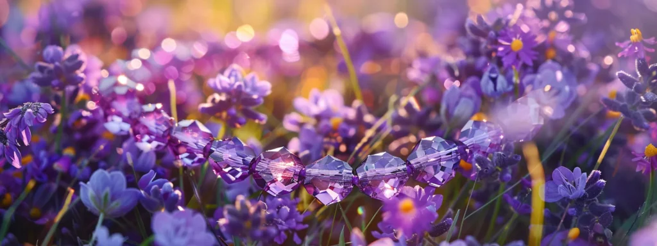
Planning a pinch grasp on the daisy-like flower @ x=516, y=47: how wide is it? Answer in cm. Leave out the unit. 1.2
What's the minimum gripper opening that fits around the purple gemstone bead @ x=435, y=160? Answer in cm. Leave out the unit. 1.4
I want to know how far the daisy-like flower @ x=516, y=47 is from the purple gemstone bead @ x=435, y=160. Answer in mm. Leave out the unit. 47
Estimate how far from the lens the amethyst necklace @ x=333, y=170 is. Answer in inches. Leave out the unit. 7.0
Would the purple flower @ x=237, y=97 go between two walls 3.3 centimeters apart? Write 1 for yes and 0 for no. 1
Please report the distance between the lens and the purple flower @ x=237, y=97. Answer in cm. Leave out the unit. 20.8
